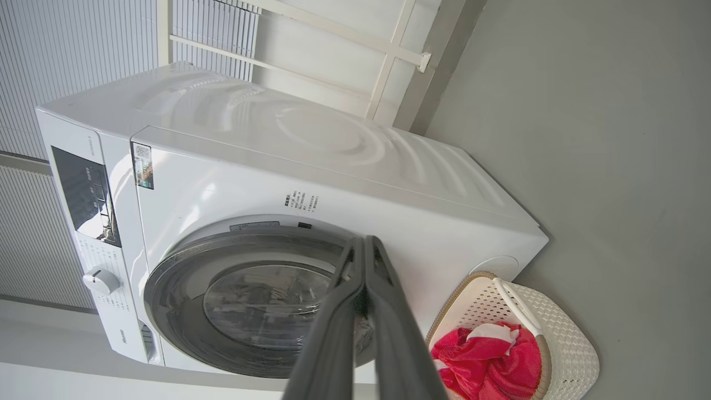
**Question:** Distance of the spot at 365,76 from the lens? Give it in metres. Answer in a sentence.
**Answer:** The spot at 365,76 is at a depth of 1.188 m.

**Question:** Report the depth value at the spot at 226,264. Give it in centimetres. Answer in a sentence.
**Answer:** Looking through the camera, the spot at 226,264 is about 44.6 cm away.

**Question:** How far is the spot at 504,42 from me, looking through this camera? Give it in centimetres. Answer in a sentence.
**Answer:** The depth of the spot at 504,42 is 76.0 cm.

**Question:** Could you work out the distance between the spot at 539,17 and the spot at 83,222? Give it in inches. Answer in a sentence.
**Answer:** The real-world distance between the spot at 539,17 and the spot at 83,222 is approximately 40.4 in.

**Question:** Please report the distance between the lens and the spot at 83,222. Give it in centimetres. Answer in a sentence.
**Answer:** The spot at 83,222 lies at roughly 42.3 cm from the camera.

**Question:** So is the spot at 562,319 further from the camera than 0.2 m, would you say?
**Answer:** yep

